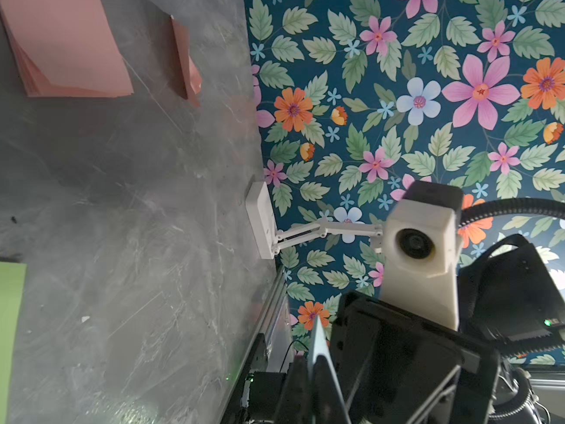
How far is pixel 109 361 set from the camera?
240 millimetres

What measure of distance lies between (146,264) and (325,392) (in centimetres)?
24.5

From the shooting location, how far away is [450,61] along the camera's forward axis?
1.753 feet

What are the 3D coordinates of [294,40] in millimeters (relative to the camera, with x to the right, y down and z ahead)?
(27, -333, 596)

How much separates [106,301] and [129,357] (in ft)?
0.177

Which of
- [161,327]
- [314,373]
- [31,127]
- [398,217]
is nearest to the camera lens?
[314,373]

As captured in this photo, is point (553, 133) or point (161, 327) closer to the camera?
point (161, 327)

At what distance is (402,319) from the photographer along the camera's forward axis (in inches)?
6.35

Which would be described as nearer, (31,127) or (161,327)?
(31,127)

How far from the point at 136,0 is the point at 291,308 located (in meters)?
0.707

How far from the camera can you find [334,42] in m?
0.579

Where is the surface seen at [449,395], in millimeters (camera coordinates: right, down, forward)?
(84, 85, 138)

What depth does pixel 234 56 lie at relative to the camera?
49.4cm

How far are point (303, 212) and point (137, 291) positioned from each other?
487mm

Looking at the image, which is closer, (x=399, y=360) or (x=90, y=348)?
(x=399, y=360)

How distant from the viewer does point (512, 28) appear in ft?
1.607

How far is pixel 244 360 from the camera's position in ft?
1.649

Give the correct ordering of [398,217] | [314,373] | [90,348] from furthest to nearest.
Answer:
[90,348]
[398,217]
[314,373]

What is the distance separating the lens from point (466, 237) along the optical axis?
0.641m

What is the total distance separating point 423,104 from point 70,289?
62.1cm

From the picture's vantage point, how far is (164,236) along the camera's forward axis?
0.308m

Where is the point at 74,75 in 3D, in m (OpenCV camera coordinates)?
(-0.134, -0.085, 0.206)

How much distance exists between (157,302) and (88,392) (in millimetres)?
85
